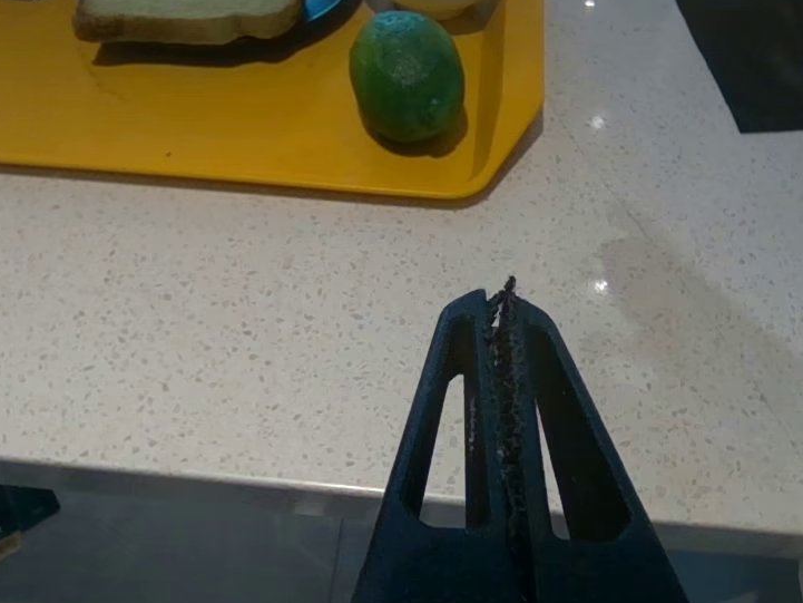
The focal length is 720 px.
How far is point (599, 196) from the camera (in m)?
0.423
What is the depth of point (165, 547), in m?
1.190
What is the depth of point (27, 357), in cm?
35.4
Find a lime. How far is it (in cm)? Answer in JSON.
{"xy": [407, 70], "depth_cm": 37.0}
